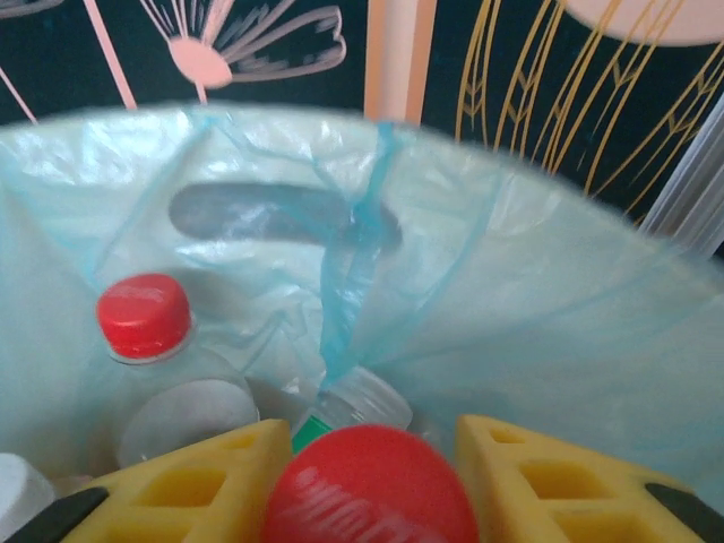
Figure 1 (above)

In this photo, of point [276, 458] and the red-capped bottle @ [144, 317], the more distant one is the red-capped bottle @ [144, 317].
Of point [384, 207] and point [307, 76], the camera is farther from point [307, 76].
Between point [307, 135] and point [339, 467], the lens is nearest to point [339, 467].
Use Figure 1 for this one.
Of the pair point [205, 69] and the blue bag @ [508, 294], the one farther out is point [205, 69].
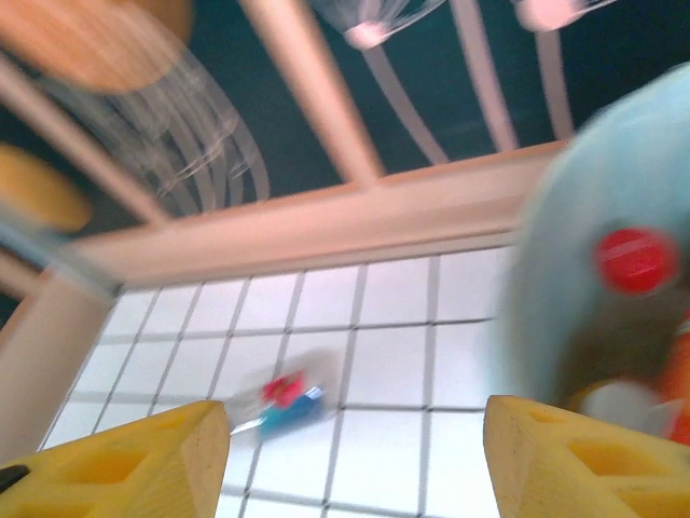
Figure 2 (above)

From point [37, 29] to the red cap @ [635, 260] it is 0.55 m.
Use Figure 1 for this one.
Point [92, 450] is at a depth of 0.18 m.
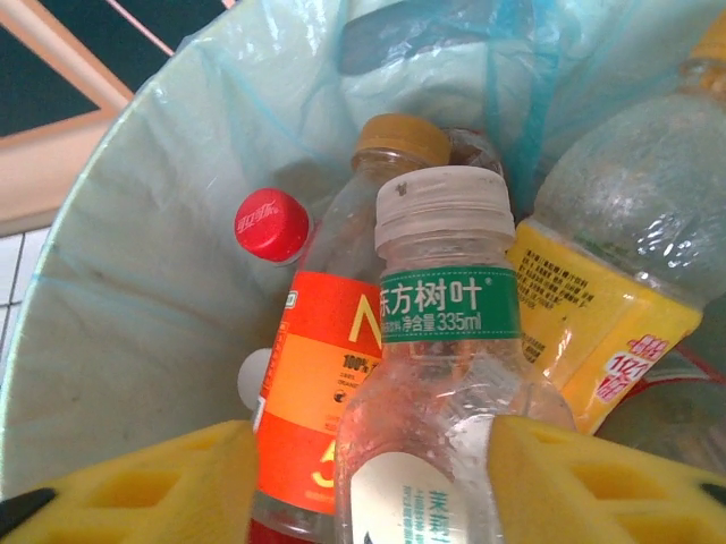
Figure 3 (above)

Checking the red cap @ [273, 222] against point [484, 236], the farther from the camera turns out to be the red cap @ [273, 222].
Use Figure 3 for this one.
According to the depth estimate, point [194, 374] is 0.20 m from the camera.
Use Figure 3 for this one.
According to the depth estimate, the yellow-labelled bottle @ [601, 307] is 0.13 m from the camera.
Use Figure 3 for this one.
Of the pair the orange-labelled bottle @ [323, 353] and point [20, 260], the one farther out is point [20, 260].
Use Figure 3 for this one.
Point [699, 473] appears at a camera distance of 0.07 m.
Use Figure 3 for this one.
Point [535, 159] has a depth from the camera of 0.21 m.
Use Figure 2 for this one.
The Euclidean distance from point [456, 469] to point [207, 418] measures 0.38 m.
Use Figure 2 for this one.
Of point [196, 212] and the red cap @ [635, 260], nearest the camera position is the red cap @ [635, 260].
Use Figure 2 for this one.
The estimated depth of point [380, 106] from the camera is 0.43 m.
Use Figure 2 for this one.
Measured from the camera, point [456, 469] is 0.40 m away.
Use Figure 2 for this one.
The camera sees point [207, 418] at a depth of 0.08 m.
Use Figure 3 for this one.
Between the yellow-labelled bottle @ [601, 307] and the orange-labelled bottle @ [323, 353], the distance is 0.08 m.
